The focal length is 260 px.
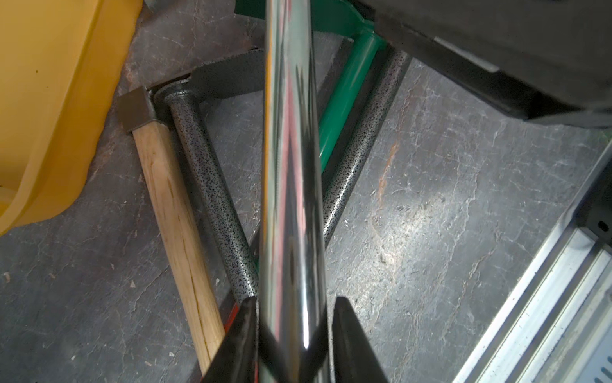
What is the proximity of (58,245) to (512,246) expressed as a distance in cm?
42.0

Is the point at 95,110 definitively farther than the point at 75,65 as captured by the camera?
Yes

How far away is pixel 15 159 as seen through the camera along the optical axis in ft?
0.74

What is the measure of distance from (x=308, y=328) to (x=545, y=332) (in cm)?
30.0

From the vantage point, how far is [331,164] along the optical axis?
237 millimetres

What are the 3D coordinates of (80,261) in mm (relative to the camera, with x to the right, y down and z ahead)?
(-204, 59, 234)

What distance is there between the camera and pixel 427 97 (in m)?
0.25

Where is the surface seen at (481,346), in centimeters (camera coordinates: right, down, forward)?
(16.0, 13.1, 25.8)

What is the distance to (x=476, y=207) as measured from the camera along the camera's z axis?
25.7cm

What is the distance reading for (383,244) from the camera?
0.25m

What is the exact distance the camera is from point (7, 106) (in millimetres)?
223

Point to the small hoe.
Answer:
[291,144]

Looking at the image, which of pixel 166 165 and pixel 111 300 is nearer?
pixel 166 165

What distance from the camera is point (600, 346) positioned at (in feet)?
0.86

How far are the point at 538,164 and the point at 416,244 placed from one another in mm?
141

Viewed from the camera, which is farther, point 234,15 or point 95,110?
point 234,15

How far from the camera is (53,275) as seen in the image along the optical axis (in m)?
0.23

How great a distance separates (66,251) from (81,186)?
61 mm
